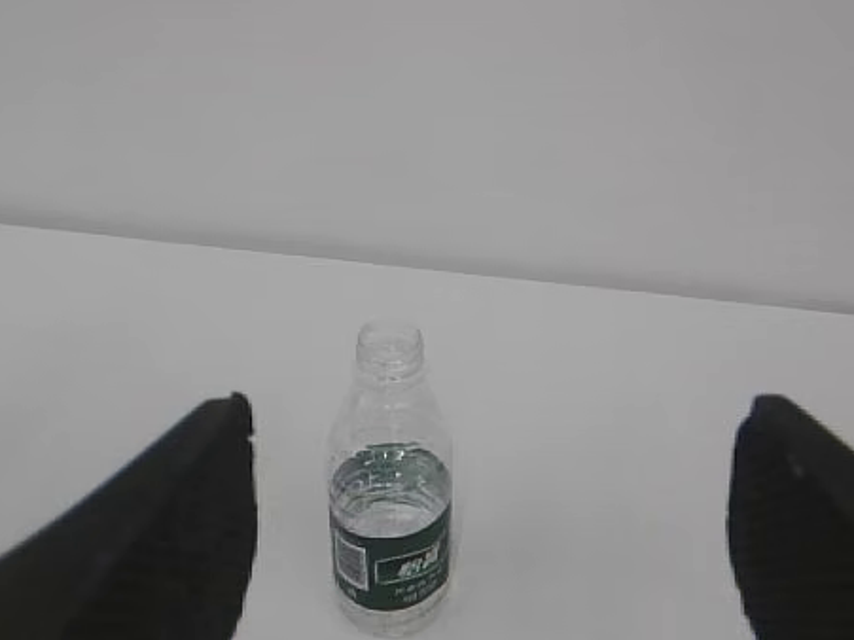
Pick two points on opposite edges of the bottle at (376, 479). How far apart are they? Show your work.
Real size ≈ 5.6 cm
Endpoints: (328, 479), (449, 479)
Apparent size = 449 − 328 = 121 px
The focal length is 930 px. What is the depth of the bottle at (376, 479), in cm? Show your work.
Depth = focal length × real size / apparent size = 930 × 5.6 / 121 = 43.0 cm
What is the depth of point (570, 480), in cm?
56.5
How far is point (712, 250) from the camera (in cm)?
72.7
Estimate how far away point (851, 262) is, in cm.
71.5
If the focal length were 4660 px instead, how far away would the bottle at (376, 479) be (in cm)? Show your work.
Depth = focal length × real size / apparent size = 4660 × 5.6 / 121 = 215.7 cm
